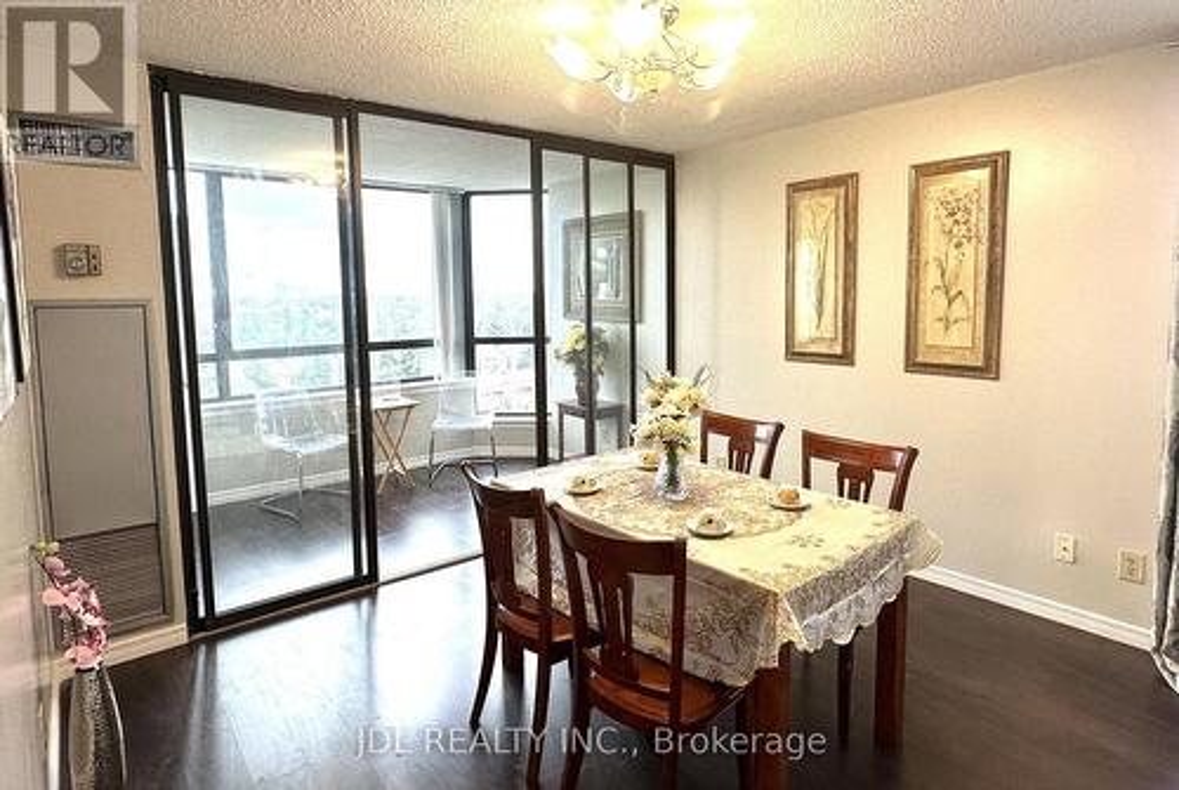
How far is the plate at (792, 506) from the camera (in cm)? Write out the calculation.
Opposite edges: (768, 503), (810, 507)
Real span ≈ 14.5 cm
Span in pixels = √((810 - 768)² + (507 - 503)²) = 42 px
Focal length ≈ 720 px
Distance from the camera = focal length · real span / span in pixels = 720 · 14.5 / 42 = 248.6 cm
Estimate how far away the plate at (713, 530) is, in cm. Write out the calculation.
Opposite edges: (688, 532), (732, 530)
Real span ≈ 13.5 cm
Span in pixels = √((732 - 688)² + (532 - 530)²) = 44 px
Distance from the camera = focal length · real span / span in pixels = 720 · 13.5 / 44 = 220.9 cm
